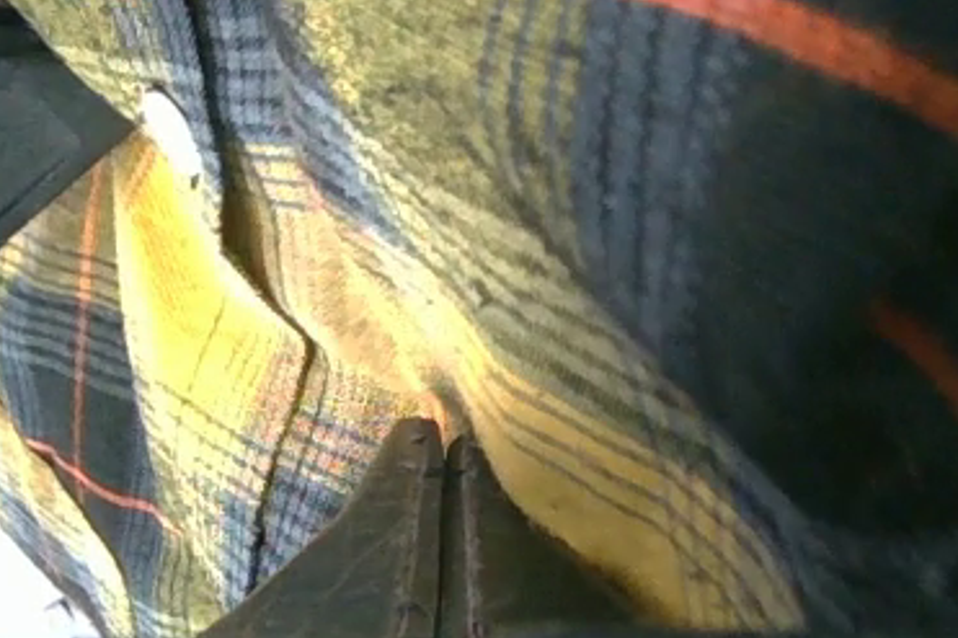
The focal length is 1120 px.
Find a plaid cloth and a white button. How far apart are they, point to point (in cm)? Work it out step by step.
Plaid cloth: at (729, 52), depth ≈ 7.0 cm
White button: at (158, 114), depth ≈ 15.0 cm
Gap in the image plane ≈ 5.9 cm
Depth gap = 15.0 - 7.0 = 8.0 cm
Distance = √(gap in the image plane² + depth gap²) = √(5.9² + 8.0²) = 9.9 cm
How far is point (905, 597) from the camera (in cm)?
8.1
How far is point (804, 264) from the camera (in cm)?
7.4
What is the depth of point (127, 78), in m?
0.150
